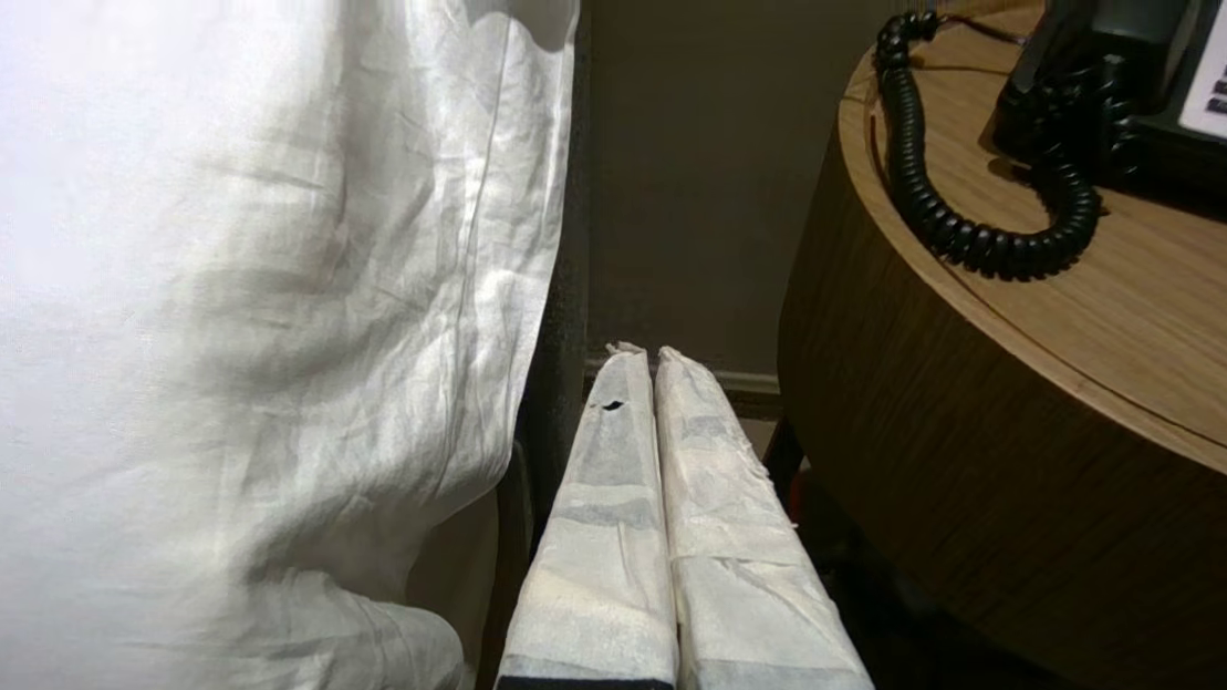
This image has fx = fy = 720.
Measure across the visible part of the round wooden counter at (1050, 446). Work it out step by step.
Physical size ≈ 21.0 cm
Edges: (972, 625), (1158, 204)
Apparent size = √((1158 − 972)² + (625 − 204)²) = 460 px
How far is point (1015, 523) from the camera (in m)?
0.29
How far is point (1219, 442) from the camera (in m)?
0.24
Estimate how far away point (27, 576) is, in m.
0.17
